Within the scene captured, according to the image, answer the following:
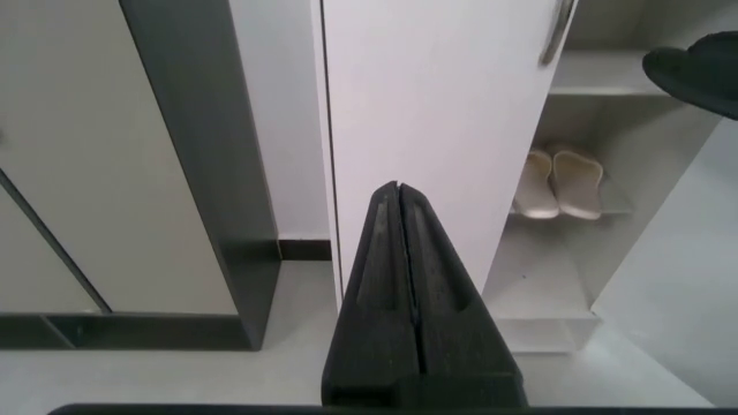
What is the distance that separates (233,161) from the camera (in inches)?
25.19

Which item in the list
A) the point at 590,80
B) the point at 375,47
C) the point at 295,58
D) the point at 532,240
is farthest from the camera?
the point at 532,240

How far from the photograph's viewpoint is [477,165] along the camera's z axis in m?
0.477

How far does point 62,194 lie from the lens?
52.5 centimetres

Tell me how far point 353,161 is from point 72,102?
1.059ft

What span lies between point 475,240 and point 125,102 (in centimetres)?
48.1

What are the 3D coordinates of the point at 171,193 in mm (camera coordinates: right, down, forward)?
(-258, -25, 513)

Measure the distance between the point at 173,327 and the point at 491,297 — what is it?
24.68 inches

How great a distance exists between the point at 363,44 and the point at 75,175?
0.412m

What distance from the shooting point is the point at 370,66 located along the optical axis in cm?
39.6

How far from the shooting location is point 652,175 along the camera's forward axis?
0.556m

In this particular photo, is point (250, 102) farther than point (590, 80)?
Yes

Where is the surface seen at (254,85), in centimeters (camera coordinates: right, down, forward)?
(-19.9, -22.7, 69.3)

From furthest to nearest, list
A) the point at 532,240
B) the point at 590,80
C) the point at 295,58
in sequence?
the point at 532,240 > the point at 295,58 > the point at 590,80

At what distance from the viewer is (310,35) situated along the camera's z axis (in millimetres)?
634

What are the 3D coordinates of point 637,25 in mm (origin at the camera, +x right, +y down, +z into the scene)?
(431, -294, 603)

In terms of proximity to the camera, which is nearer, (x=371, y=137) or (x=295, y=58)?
(x=371, y=137)

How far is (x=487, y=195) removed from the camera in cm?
50.8

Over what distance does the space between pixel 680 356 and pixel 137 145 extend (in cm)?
83.3

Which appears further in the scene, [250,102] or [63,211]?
[250,102]

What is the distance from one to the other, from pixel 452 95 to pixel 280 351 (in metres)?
0.642

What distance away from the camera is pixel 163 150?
467 mm

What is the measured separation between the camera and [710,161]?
46.5 cm
